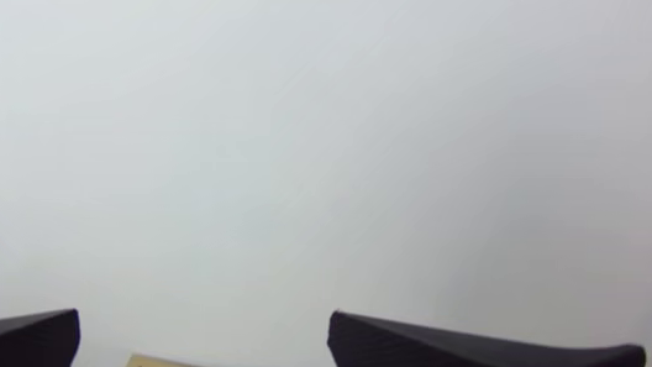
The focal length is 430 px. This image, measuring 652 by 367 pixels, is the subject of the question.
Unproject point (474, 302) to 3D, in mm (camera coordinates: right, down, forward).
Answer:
(221, 160, 570)

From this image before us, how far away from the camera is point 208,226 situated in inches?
20.49

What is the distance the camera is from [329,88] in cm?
44.8

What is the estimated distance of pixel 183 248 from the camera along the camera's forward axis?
53.5cm

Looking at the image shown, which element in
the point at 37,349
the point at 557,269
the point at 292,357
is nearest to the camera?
the point at 37,349

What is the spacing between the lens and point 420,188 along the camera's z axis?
49.6 centimetres

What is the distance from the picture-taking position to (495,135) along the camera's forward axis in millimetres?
468

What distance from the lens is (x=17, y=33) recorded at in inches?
16.02

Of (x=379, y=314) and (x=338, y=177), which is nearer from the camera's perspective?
(x=338, y=177)

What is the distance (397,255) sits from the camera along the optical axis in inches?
21.08

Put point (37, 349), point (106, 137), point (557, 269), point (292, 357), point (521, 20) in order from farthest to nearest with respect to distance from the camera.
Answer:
1. point (292, 357)
2. point (557, 269)
3. point (106, 137)
4. point (521, 20)
5. point (37, 349)

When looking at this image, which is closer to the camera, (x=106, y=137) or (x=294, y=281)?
(x=106, y=137)

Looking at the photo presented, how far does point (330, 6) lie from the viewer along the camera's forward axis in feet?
1.35

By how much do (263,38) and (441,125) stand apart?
21.3 cm

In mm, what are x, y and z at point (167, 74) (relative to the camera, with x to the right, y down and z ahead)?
(-170, -123, 439)

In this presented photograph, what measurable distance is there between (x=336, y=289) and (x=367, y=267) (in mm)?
53

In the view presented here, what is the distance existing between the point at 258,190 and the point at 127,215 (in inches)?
7.18

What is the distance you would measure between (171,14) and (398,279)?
16.70 inches

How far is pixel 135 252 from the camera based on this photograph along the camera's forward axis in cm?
54.0

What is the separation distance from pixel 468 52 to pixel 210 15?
0.906 ft

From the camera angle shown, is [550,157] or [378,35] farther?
[550,157]

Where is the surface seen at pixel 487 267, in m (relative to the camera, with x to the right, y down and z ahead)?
(0.224, 0.106, 0.544)

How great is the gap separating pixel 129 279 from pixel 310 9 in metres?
0.45
